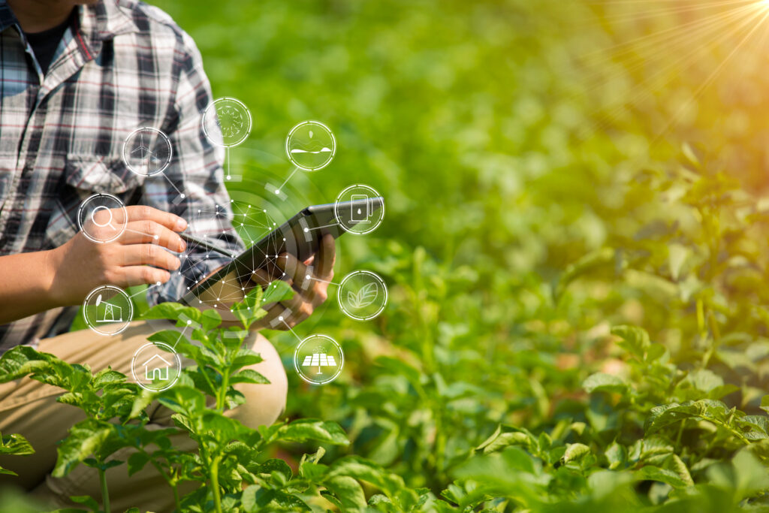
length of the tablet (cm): 23
